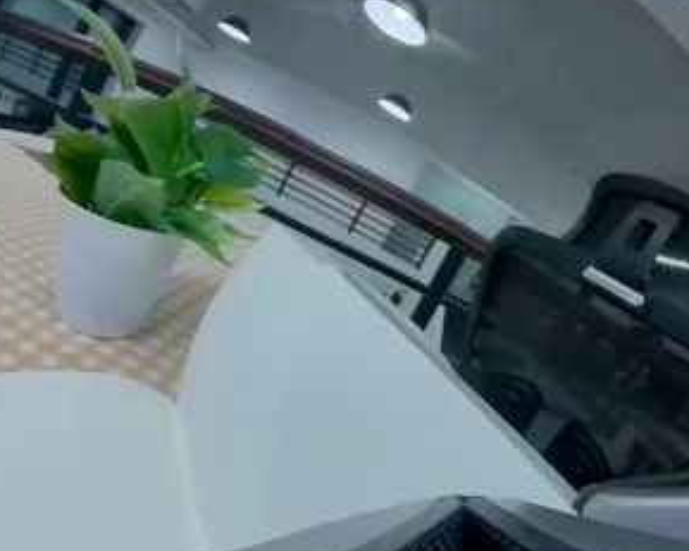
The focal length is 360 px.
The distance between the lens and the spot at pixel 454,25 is 338.7 centimetres.
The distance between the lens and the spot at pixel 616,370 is 38.6 centimetres.
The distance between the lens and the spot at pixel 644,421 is 34.5 centimetres.
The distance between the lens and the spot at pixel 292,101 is 540.9 centimetres.
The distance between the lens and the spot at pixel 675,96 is 204.3 centimetres.
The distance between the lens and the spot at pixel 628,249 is 35.0 centimetres.
